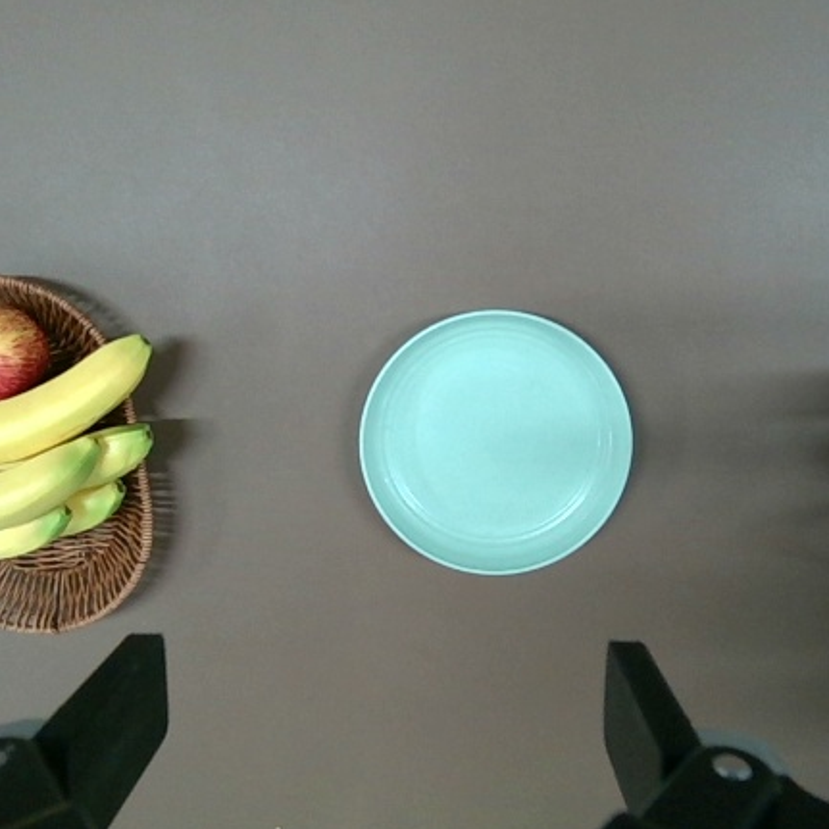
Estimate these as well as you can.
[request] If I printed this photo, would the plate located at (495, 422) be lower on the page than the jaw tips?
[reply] No
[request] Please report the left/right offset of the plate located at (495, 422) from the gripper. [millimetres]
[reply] Right by 55 millimetres
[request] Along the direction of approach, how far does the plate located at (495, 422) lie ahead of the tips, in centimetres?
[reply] 40.0 centimetres
